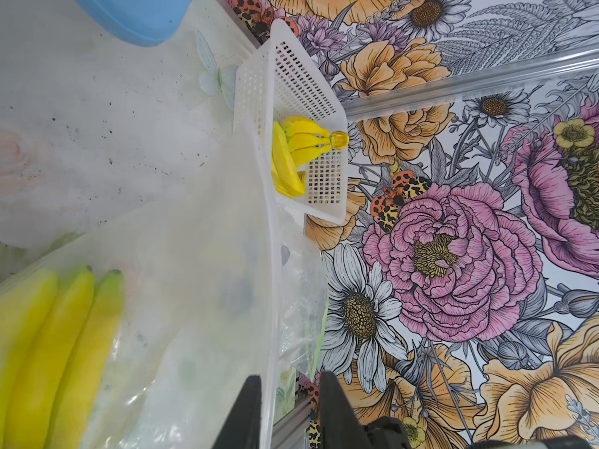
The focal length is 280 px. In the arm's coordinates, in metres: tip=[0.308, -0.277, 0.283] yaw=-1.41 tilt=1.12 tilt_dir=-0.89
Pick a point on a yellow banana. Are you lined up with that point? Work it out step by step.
Yellow banana: at (6, 320)
Spot straight below the gripper: (18, 304)
Error right in the picture ~ -0.007 m
Error up in the picture ~ -0.010 m
Picture right, in the arm's axes = (cos(yaw), sin(yaw)) = (cos(-1.41), sin(-1.41)) = (0.160, -0.987)
Picture up, in the arm's axes = (-sin(yaw), cos(yaw)) = (0.987, 0.160)
Move = error right * picture right + error up * picture up = -0.007 * (0.160, -0.987) + (-0.010) * (0.987, 0.160) = (-0.011, 0.005) m
Goal = tip + move = (0.308, -0.277) + (-0.011, 0.005) = (0.297, -0.272) m
Length of the move = sqrt((-0.011)**2 + 0.005**2) = 0.012 m
Lined up (within 0.02 m)? 0.012 < 0.02, so yes
